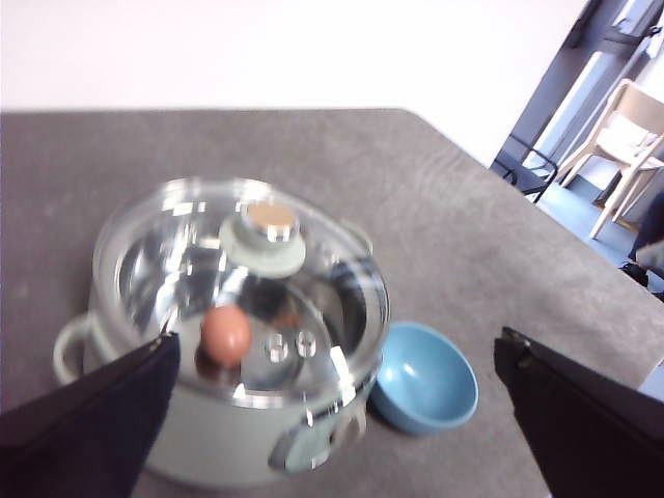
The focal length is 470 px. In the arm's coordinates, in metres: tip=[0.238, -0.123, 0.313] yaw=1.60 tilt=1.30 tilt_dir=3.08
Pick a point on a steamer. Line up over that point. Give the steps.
Steamer: at (223, 441)
Spot straight below the gripper: below the picture
Error right in the picture ≈ -0.016 m
Error up in the picture ≈ 0.091 m
Picture right, in the arm's axes = (cos(yaw), sin(yaw)) = (cos(1.60), sin(1.60)) = (-0.029, 1.000)
Picture up, in the arm's axes = (-sin(yaw), cos(yaw)) = (-1.000, -0.029)
Move = error right · picture right + error up · picture up = -0.016 · (-0.029, 1.000) + 0.091 · (-1.000, -0.029) = (-0.091, -0.019) m
Target = tip + move = (0.238, -0.123) + (-0.091, -0.019) = (0.147, -0.142) m
Distance to move = √((-0.091)² + (-0.019)²) = 0.093 m
Lined up to begin with (within 0.02 m)? 0.093 ≥ 0.02, so no
